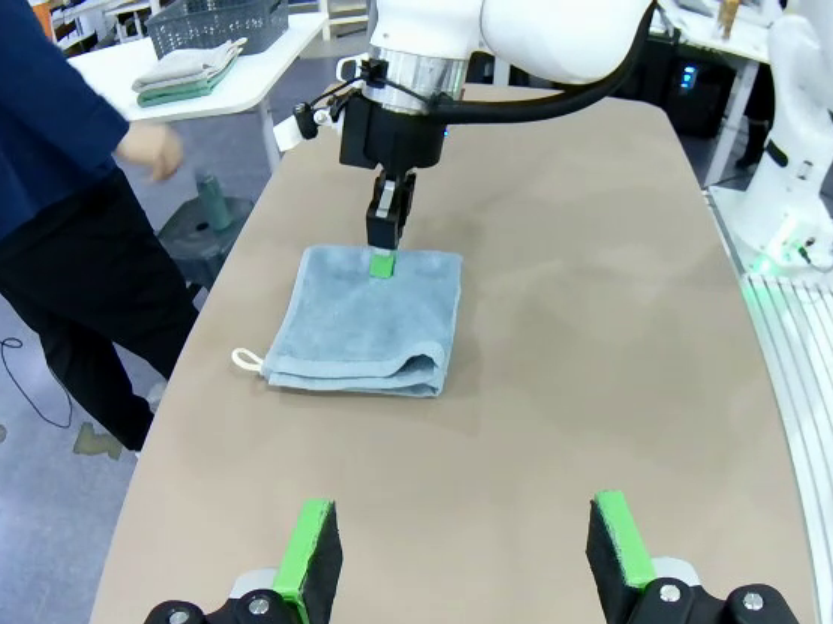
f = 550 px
Query: The blue-grey towel at (360, 333) stays put while the basket at (189, 23) is moved to it. Is that move closer to the camera or farther from the camera?
Result: closer
Query: As seen in the frame, should the blue-grey towel at (360, 333) be carried up or down to reach the basket at (189, 23)?
Result: up
Query: Moving the blue-grey towel at (360, 333) toward the green towel at (197, 89): is that a move to the left or to the right in this view?
Result: left
Query: Is the blue-grey towel at (360, 333) narrow enough for a parallel gripper with a 100 mm stroke?
Result: no
